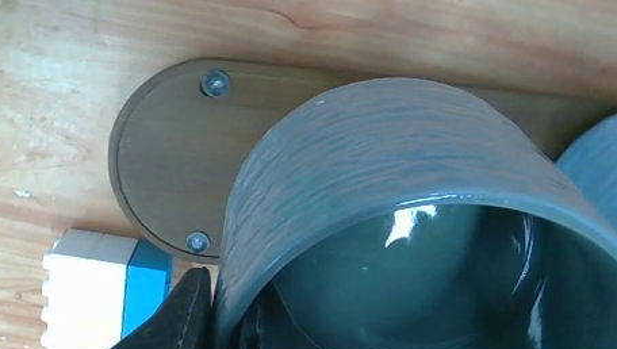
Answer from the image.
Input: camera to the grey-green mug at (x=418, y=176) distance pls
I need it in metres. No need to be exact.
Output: 0.11 metres
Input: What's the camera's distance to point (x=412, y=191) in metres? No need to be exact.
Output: 0.10 metres
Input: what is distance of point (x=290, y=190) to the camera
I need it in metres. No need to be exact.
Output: 0.12 metres
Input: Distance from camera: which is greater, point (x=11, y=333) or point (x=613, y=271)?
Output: point (x=11, y=333)
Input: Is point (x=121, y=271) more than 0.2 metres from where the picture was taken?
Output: yes
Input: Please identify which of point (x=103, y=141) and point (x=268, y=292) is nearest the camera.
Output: point (x=268, y=292)
